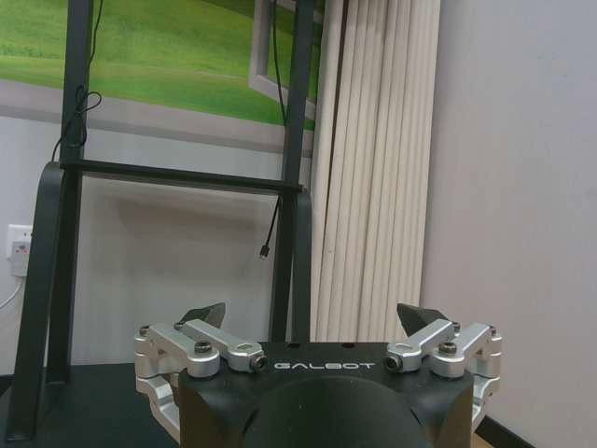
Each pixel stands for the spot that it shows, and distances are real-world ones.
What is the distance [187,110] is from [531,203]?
0.890 metres

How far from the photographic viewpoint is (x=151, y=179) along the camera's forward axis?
0.762 meters

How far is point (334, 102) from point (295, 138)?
0.160 metres

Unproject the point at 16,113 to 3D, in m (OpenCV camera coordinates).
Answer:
(-0.652, -0.270, 0.850)

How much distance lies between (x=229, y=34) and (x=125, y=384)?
36.98 inches

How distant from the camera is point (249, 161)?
1.055m

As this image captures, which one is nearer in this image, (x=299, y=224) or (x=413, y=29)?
(x=299, y=224)

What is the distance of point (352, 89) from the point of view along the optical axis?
0.991 m

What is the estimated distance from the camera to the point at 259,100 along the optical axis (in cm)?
104.8

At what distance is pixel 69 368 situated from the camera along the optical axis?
834mm

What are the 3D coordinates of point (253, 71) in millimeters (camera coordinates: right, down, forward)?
(-114, -446, 1034)

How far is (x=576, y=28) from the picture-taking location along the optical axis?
763 millimetres

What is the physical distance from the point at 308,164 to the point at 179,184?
411mm

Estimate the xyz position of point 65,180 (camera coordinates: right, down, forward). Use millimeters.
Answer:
(-465, -97, 739)

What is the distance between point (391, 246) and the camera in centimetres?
106.3

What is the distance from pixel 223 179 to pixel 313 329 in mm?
504

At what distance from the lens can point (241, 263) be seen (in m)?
1.072

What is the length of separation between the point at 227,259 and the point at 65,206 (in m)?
0.428

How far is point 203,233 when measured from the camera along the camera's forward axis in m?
1.027

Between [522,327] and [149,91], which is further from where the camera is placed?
[149,91]
